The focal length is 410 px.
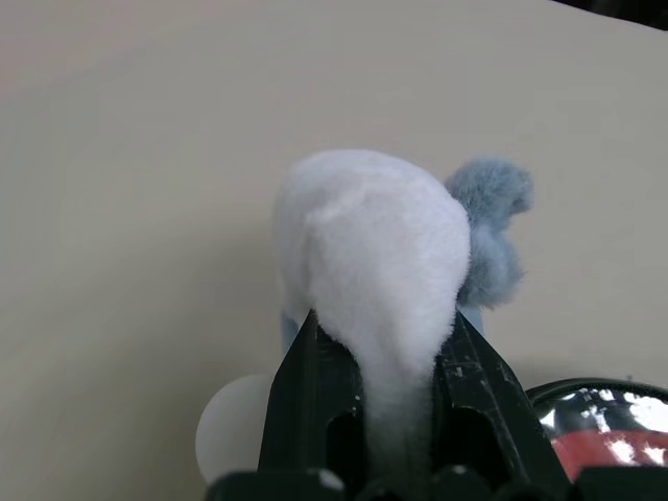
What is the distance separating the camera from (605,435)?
0.157 m

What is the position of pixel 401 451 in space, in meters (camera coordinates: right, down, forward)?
(0.011, 0.031, 0.064)

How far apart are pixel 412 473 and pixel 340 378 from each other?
2.0 centimetres

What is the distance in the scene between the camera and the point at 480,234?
0.271ft

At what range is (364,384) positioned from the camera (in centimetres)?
6.4

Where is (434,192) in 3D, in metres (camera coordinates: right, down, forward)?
(0.019, -0.011, 0.077)

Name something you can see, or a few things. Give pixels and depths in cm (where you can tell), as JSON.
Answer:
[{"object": "white-and-grey wad", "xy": [386, 252], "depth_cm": 6.7}, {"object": "small white ball", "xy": [235, 419]}]

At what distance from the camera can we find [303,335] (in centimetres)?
6.9

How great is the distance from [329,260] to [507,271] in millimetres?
36

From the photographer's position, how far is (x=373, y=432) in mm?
64

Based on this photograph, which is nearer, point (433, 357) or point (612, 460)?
point (433, 357)

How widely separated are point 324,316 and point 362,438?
0.065 ft

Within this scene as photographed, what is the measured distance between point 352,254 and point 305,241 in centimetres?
1.1

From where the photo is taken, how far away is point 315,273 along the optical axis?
73mm

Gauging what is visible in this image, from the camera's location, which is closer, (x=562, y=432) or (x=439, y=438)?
(x=439, y=438)

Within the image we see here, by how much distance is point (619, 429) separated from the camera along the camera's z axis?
15.8 cm

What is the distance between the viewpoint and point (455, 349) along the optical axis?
0.217 feet

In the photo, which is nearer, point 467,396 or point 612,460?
point 467,396
